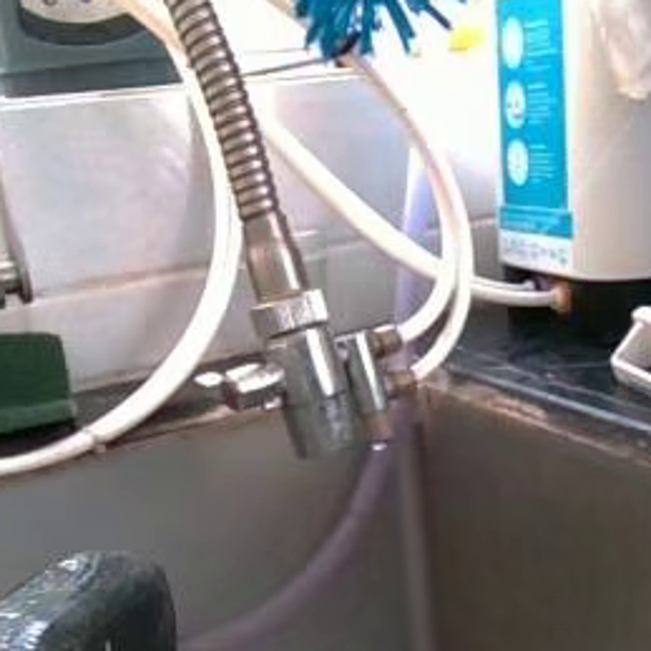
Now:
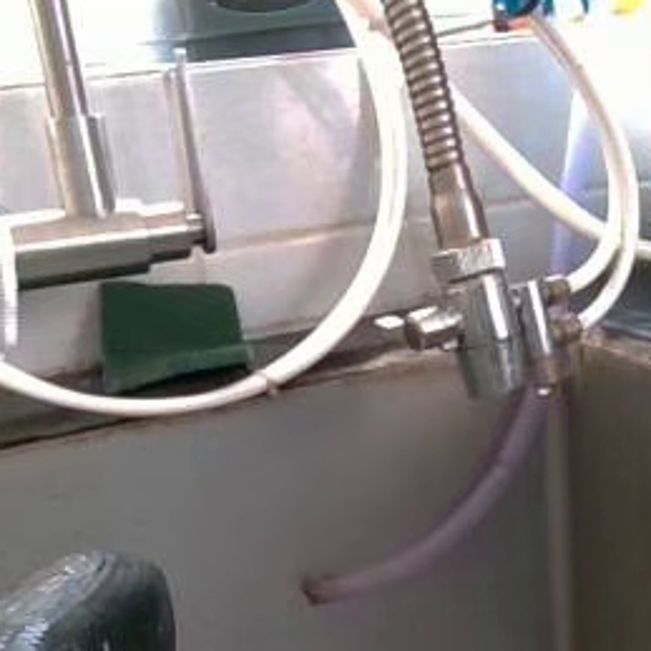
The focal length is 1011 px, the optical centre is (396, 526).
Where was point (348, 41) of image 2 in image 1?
[174, 77]
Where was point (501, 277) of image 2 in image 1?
[324, 331]
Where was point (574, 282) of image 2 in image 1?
[406, 332]
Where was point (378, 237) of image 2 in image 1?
[213, 280]
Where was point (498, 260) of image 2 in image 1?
[321, 313]
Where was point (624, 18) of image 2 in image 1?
[461, 56]
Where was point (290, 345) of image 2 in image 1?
[121, 397]
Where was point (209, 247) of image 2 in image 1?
[26, 296]
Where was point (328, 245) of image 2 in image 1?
[163, 288]
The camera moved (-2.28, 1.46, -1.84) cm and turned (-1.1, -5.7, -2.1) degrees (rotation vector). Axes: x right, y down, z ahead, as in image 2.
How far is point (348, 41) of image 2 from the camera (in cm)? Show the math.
Same point in image 1: (174, 77)
Lens distortion: small
Without the rotation = (174, 77) rotated by (1.1, 5.7, 2.1) degrees = (293, 55)
Parallax in x = 293 - 348 = -55 px
Pixels from centre = 293 - 396 = -103 px
Depth = (focal length * move right - pixels from centre * move ahead) / parallax = (1011 * (-2.28) - (-103) * (-1.84)) / (-55) = (-2305.08 - 189.52) / (-55) = -2494.6 / (-55) = 45.4 cm
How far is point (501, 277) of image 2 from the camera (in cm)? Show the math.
Same point in image 1: (324, 331)
Lens distortion: small
Without the rotation = (324, 331) rotated by (1.1, 5.7, 2.1) degrees = (432, 310)
Parallax in x = 432 - 501 = -69 px
Pixels from centre = 432 - 396 = 36 px
Depth = (focal length * move right - pixels from centre * move ahead) / parallax = (1011 * (-2.28) - 36 * (-1.84)) / (-69) = (-2305.08 - (-66.24)) / (-69) = -2238.84 / (-69) = 32.4 cm
